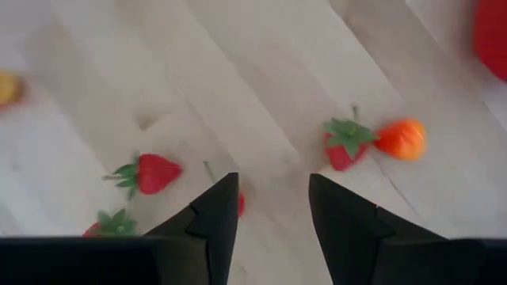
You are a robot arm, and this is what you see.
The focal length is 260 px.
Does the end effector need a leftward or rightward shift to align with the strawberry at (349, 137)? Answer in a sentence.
To grasp the strawberry at (349, 137), the jaws have to slide right.
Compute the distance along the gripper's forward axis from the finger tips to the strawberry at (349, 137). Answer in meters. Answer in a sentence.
Measured along the approach axis, the fingertips are short of the strawberry at (349, 137) by 0.082 metres.
